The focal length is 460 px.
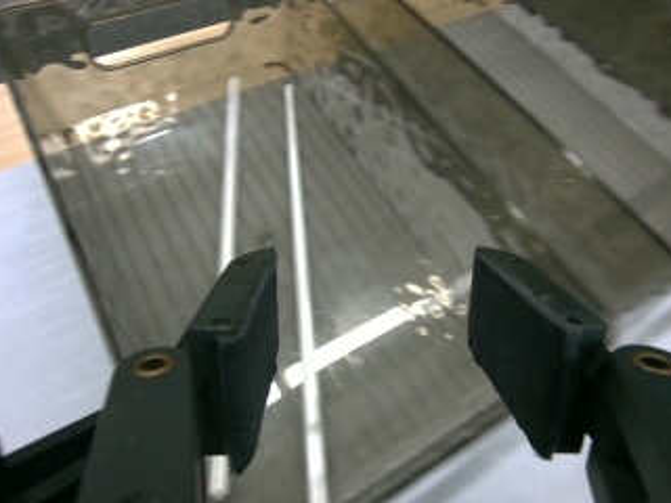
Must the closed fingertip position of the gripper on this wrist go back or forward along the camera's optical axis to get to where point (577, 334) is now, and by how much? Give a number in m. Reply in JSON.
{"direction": "back", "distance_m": 0.045}

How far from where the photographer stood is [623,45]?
29.9 centimetres

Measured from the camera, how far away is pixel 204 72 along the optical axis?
294 millimetres

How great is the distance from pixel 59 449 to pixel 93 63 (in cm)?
25.2

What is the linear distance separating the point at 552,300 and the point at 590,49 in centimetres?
32.0

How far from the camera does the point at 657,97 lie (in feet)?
0.965

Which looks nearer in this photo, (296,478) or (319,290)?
(296,478)

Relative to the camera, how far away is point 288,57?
11.97 inches

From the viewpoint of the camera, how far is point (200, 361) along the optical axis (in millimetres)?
72

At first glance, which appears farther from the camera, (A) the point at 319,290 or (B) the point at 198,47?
(B) the point at 198,47

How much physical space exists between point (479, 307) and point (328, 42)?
0.205m

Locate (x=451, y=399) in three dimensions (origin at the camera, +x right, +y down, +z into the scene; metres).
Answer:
(0.055, 0.070, 0.216)

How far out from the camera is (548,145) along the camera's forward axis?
0.668ft

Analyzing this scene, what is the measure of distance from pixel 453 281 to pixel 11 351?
21.7 centimetres

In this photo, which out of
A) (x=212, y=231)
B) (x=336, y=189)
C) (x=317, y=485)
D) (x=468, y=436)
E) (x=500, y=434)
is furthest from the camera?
(x=336, y=189)

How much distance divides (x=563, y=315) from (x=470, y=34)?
341 millimetres

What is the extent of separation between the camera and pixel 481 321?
0.098 metres

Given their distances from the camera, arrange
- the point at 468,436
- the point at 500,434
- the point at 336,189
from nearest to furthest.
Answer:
1. the point at 468,436
2. the point at 500,434
3. the point at 336,189

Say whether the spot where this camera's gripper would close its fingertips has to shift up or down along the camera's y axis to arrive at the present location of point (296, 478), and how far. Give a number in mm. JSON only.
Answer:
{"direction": "down", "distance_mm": 88}

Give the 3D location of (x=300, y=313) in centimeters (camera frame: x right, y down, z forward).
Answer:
(-1.7, 3.1, 22.6)

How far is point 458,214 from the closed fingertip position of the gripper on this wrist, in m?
0.114

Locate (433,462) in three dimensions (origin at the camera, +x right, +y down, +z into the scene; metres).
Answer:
(0.029, 0.064, 0.136)

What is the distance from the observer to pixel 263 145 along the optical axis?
27.8 centimetres

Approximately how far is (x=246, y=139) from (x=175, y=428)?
244mm

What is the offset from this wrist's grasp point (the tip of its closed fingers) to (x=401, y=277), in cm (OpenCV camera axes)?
(2.5, 0.6, 13.0)

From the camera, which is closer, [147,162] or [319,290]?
[319,290]

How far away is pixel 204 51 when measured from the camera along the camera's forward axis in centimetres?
28.2
